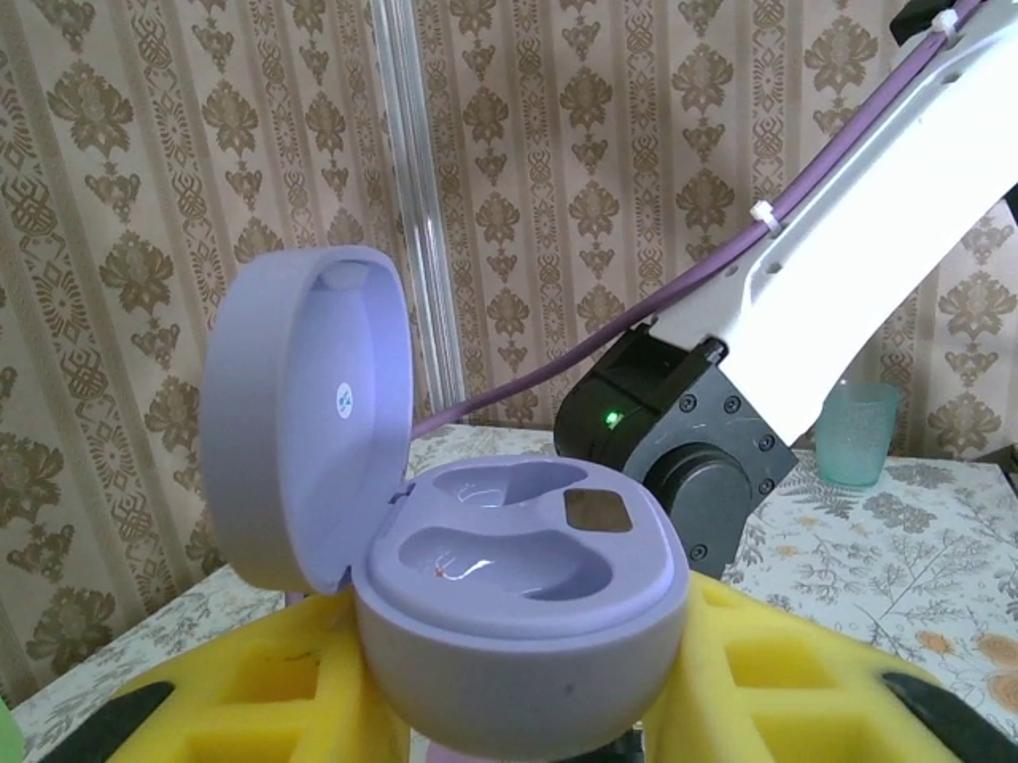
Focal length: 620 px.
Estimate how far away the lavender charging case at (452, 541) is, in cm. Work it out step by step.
Physical span ≈ 5.7 cm
Opposite edges: (214, 328), (643, 712)
Apparent span = sqrt((643 - 214)^2 + (712 - 328)^2) = 576 px
Depth = focal length * physical span / apparent span = 620 * 5.7 / 576 = 6.1 cm
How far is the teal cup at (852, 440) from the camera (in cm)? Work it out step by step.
Physical span ≈ 10.7 cm
Opposite edges: (844, 485), (863, 383)
Apparent span = sqrt((863 - 844)^2 + (485 - 383)^2) = 104 px
Depth = focal length * physical span / apparent span = 620 * 10.7 / 104 = 63.8 cm
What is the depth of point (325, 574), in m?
0.07
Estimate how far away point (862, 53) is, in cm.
63.7
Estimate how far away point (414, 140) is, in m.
0.86
